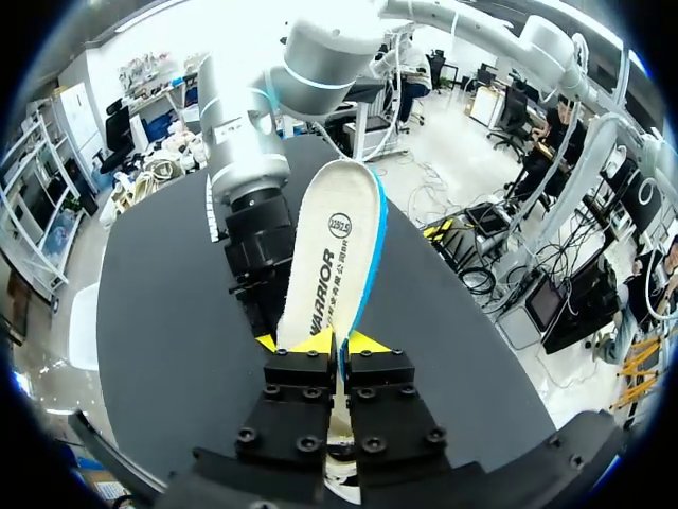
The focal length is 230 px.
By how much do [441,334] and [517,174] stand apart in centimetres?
294.8

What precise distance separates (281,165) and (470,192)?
1978 mm

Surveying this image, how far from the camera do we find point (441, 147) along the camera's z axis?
2150mm

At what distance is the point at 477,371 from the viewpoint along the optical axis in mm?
241

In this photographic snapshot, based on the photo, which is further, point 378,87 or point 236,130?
point 378,87

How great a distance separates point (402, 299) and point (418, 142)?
2368 mm

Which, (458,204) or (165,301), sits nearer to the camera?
(165,301)

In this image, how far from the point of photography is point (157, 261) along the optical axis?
33.0 centimetres

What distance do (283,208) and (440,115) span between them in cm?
374.0

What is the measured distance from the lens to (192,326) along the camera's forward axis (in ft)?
0.886

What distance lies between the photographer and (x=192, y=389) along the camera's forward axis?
0.215 meters

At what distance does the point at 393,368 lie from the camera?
8.3 centimetres

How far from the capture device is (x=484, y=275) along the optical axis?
1052 mm

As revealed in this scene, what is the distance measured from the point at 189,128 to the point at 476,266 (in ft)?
6.196

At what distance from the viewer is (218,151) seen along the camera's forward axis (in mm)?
205

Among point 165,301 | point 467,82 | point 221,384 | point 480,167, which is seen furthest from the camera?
point 467,82

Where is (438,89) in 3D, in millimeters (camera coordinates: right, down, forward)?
(2331, -3859, 4009)

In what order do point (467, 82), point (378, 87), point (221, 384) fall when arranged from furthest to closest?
point (467, 82)
point (378, 87)
point (221, 384)

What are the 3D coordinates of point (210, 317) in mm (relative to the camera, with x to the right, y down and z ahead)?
(-194, 101, 281)

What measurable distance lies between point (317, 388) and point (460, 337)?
0.277 m

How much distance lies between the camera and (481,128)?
9.185ft

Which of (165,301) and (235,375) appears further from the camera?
(165,301)

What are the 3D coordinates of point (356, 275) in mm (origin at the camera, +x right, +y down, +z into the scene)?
(8, 13, 111)
